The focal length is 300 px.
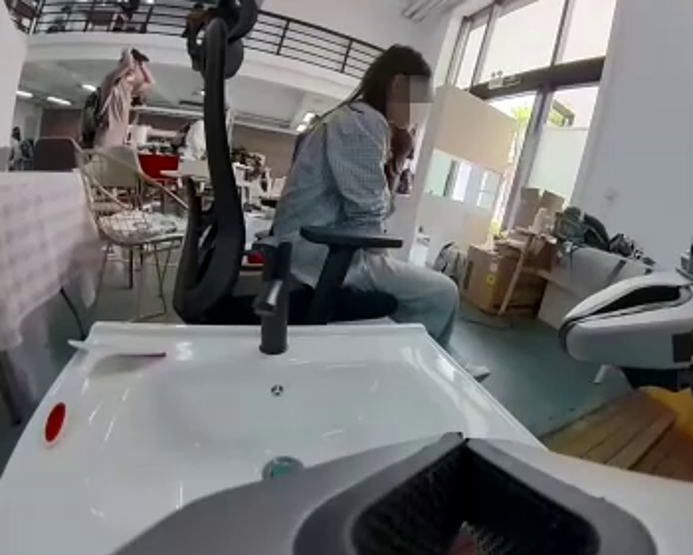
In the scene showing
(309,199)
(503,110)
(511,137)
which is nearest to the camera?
(309,199)

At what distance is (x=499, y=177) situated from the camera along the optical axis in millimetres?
3055

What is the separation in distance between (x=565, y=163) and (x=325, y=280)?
10.506ft

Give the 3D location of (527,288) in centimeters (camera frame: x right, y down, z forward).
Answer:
(155.1, 8.5, 226.5)

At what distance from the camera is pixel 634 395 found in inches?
46.34

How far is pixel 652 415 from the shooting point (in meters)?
0.98

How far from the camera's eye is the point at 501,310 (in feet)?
7.25

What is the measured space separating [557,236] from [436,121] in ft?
5.61

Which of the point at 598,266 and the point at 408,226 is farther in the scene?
the point at 408,226

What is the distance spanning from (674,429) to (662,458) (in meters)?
0.41

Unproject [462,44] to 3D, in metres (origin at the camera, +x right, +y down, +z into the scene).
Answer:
(1.790, -4.430, 4.557)

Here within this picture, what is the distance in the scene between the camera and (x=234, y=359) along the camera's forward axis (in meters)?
0.46

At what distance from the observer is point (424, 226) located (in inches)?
119.56

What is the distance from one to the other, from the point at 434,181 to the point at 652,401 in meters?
2.76

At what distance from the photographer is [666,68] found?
47.11 inches

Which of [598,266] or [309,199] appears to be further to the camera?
[598,266]

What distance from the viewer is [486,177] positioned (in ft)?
10.00
